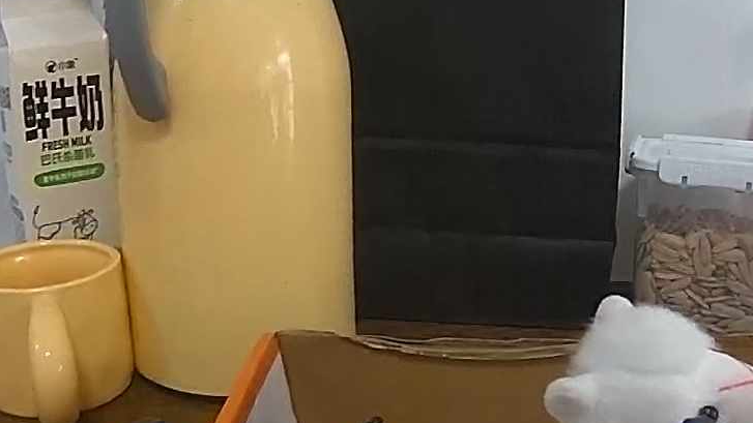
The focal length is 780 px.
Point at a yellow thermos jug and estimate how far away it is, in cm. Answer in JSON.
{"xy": [231, 64], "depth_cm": 37.6}
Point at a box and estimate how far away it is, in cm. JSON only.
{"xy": [53, 46], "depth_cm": 46.2}
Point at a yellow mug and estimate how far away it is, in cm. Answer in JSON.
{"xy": [47, 307], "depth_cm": 35.1}
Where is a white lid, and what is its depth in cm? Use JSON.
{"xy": [686, 162], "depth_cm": 47.6}
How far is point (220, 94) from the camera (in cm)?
37.6
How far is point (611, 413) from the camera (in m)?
0.21
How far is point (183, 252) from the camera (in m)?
0.40
